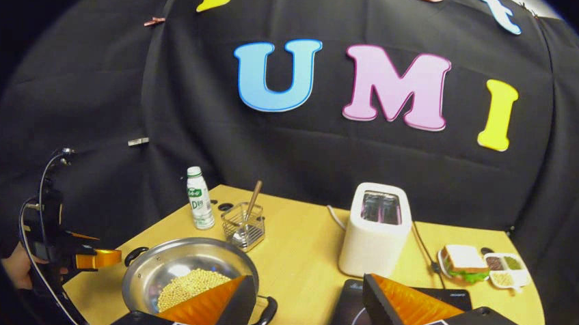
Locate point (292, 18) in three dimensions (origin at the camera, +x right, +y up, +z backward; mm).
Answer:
(-6, 663, -707)

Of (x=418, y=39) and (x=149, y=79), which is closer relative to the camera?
(x=418, y=39)

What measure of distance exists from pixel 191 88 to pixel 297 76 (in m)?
0.444

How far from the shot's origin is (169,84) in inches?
32.70

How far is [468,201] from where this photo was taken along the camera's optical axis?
2.166ft

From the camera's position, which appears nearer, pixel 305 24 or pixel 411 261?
pixel 411 261

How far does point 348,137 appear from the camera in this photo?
2.561 ft

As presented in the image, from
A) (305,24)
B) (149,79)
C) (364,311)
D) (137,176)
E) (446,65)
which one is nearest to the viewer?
(364,311)

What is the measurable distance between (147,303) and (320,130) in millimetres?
787

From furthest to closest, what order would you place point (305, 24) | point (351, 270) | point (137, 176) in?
point (137, 176)
point (305, 24)
point (351, 270)

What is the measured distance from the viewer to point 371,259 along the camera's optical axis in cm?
39.0

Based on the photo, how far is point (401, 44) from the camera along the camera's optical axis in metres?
0.632

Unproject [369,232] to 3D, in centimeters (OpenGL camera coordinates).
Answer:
(15.0, -14.9, -37.8)

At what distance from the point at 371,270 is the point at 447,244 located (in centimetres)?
31.6

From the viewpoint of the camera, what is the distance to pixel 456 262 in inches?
14.13

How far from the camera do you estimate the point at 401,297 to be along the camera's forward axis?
0.290 feet

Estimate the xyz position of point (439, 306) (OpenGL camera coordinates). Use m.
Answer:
(0.074, -0.080, -0.067)

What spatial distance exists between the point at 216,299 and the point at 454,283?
54.0 centimetres

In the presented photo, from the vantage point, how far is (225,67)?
0.806 m

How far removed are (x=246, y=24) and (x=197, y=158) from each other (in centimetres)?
69.6

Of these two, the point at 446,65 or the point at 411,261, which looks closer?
the point at 411,261

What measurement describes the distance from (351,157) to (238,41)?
0.701 metres

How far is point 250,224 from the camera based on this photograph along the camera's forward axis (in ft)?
1.812
